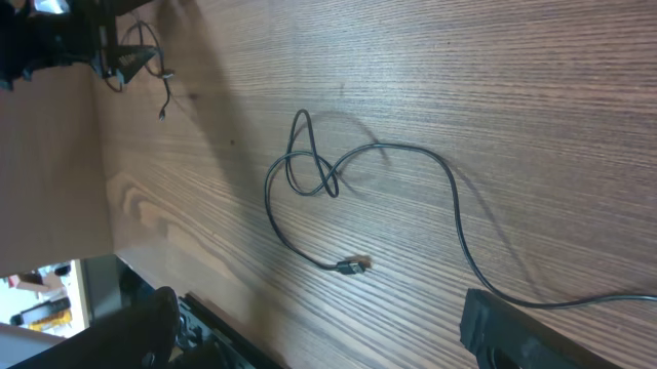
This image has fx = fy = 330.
Point (362, 59) has a depth from the camera of 0.288 metres.
Point (542, 349) is at a depth of 0.064 metres.
Point (459, 118) sits 0.243 metres from the camera.
By my estimate, point (281, 23) is 0.344 metres from the camera.
The range offset of point (99, 261) beyond point (165, 156) is 1.466 metres.
Point (630, 174) lies at roughly 0.187 metres from the camera.
From point (630, 174) to point (362, 59) it is 0.201 metres.
The vector from point (165, 156) to point (99, 261) has a length of 1.920 metres.
